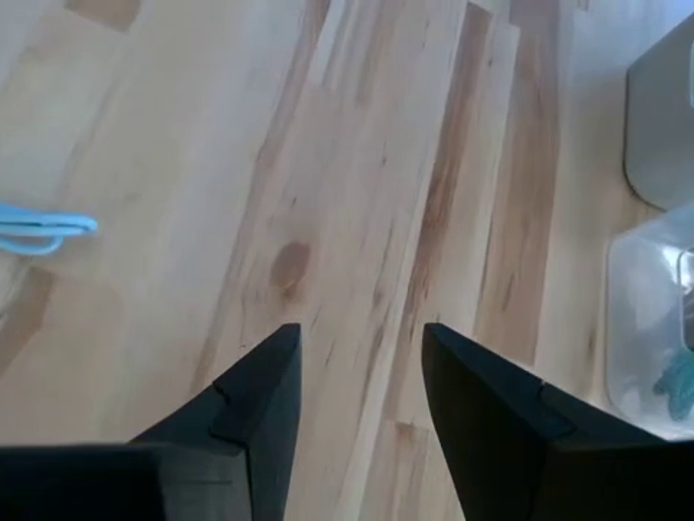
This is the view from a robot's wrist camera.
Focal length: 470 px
Need depth of point (414, 287) from the camera. Give it in cm. Return JSON.
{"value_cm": 26.3}
quick check: point (356, 277) or point (525, 159) closer to cam? Return JSON.
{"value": "point (356, 277)"}
Could you work out the distance between point (525, 159) and point (139, 58)? Give it in cm. Return JSON.
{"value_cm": 23.9}
